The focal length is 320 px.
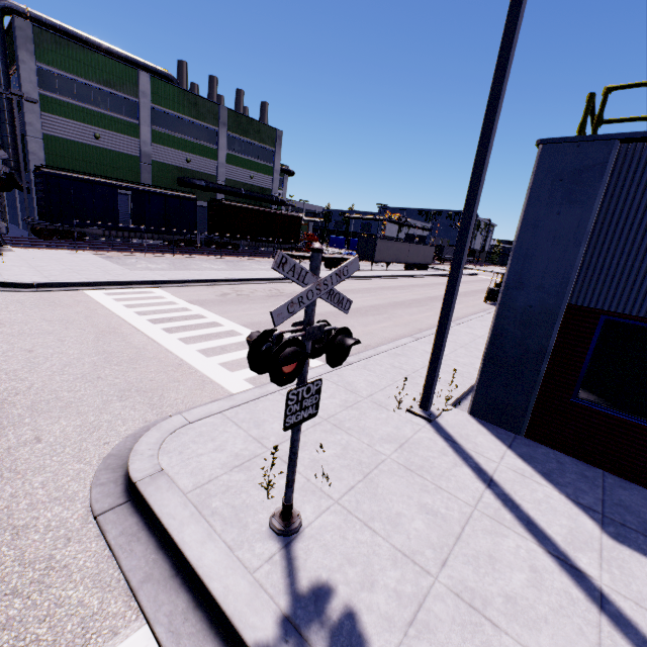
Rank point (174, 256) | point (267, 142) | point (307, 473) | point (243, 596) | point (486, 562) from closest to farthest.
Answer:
point (243, 596)
point (486, 562)
point (307, 473)
point (174, 256)
point (267, 142)

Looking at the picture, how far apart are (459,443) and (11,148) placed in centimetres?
3569

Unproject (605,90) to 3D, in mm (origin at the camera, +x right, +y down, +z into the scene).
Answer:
(4542, -3759, 5219)

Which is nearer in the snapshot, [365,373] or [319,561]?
[319,561]

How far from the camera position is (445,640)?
8.72ft

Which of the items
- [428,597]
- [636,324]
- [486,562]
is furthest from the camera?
[636,324]

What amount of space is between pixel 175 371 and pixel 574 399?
25.5 feet

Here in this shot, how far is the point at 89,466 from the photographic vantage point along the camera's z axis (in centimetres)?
430

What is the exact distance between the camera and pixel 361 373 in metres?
7.73

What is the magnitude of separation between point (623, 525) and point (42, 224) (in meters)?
31.6

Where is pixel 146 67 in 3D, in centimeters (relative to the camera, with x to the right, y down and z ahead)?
(-1616, -2334, 2947)

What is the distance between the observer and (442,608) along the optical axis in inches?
114

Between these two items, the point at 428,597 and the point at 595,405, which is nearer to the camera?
the point at 428,597

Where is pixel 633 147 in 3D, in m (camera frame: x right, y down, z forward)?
(4.44, -2.53, 4.64)

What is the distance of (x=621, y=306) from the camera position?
16.2ft

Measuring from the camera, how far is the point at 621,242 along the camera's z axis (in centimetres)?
484

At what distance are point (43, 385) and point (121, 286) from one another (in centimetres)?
932

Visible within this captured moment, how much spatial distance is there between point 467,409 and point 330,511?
4.37 meters

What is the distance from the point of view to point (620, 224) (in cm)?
483

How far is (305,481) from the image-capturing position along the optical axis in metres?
4.16

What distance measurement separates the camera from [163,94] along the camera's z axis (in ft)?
99.8

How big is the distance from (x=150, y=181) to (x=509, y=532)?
3715cm
